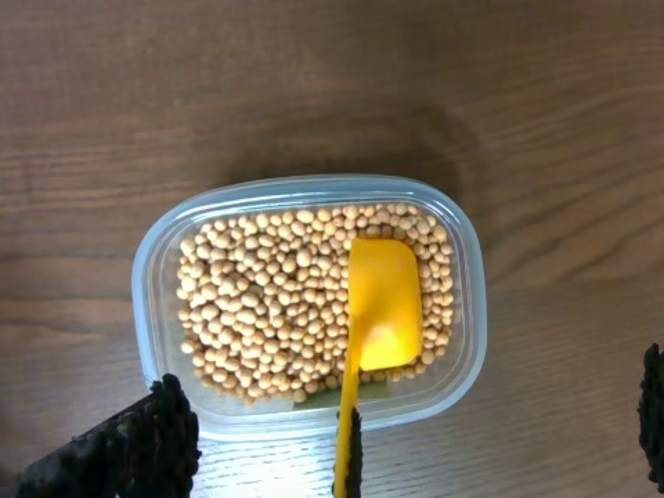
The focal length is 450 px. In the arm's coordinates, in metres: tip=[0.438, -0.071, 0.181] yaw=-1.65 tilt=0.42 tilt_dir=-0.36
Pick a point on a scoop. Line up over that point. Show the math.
Scoop: at (385, 285)
Where the gripper would land: (371, 316)
Gap right in the image ≈ 0.007 m
Gap up in the image ≈ 0.014 m
Image right, in the arm's axes = (cos(yaw), sin(yaw)) = (cos(-1.65), sin(-1.65)) = (-0.079, -0.997)
Image up, in the arm's axes = (-sin(yaw), cos(yaw)) = (0.997, -0.079)
Move = gap right × image right + gap up × image up = 0.007 × (-0.079, -0.997) + 0.014 × (0.997, -0.079) = (0.013, -0.008) m
Goal = tip + move = (0.438, -0.071) + (0.013, -0.008) = (0.451, -0.079) m
Distance to move = √(0.013² + (-0.008)²) = 0.015 m
Lined up before the move (within 0.02 m)? 0.015 < 0.02, so yes
